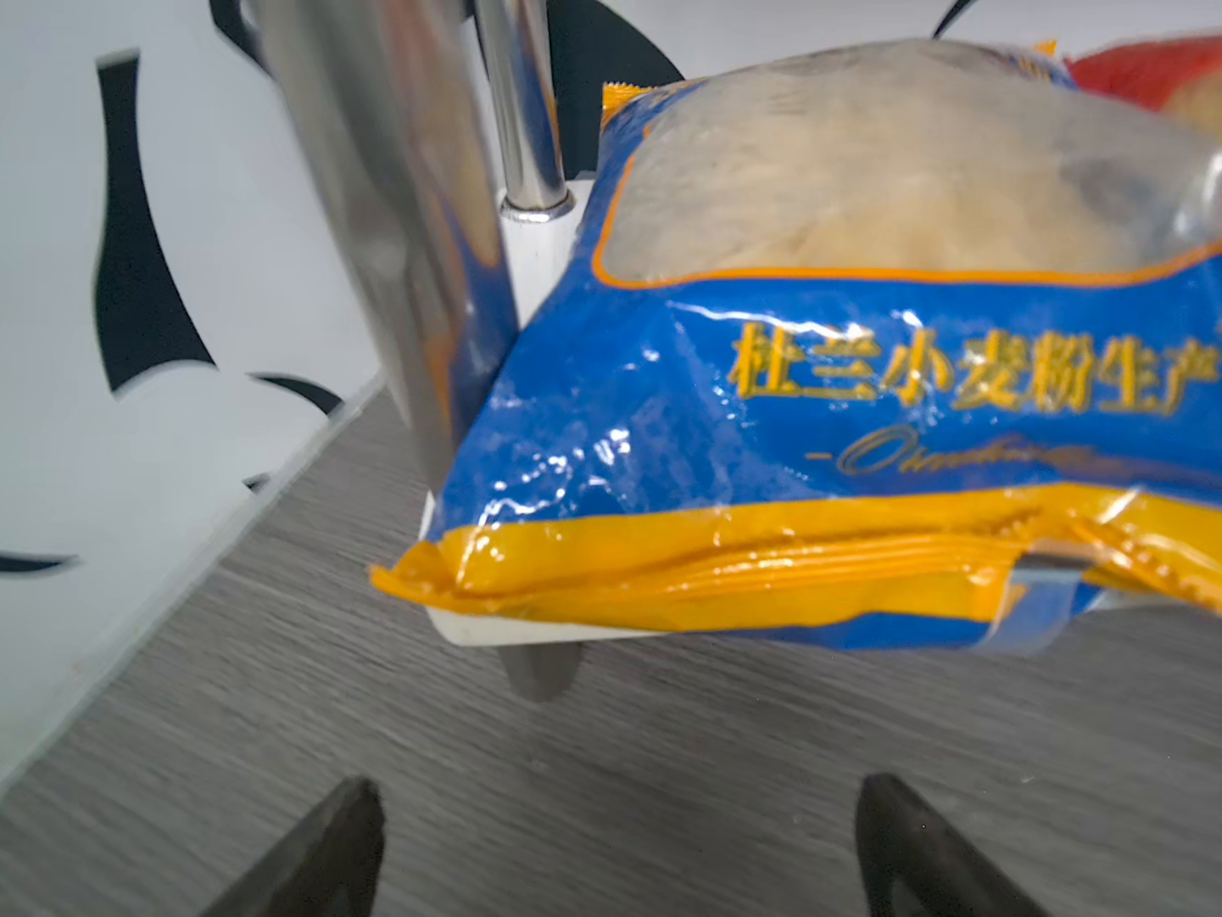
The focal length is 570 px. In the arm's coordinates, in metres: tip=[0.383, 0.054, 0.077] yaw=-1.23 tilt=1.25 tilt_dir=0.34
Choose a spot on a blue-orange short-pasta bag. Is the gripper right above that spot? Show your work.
Blue-orange short-pasta bag: at (879, 396)
Going straight down, the gripper lands at: (612, 899)
Gap right in the image ≈ 0.043 m
Gap up in the image ≈ 0.040 m
Image right, in the arm's axes = (cos(yaw), sin(yaw)) = (cos(-1.23), sin(-1.23)) = (0.334, -0.942)
Image up, in the arm's axes = (-sin(yaw), cos(yaw)) = (0.942, 0.334)
Move = gap right × image right + gap up × image up = 0.043 × (0.334, -0.942) + 0.040 × (0.942, 0.334) = (0.052, -0.027) m
Target = tip + move = (0.383, 0.054) + (0.052, -0.027) = (0.435, 0.027) m
Distance to move = √(0.052² + (-0.027)²) = 0.059 m
Lined up (within 0.02 m)? 0.059 ≥ 0.02, so no
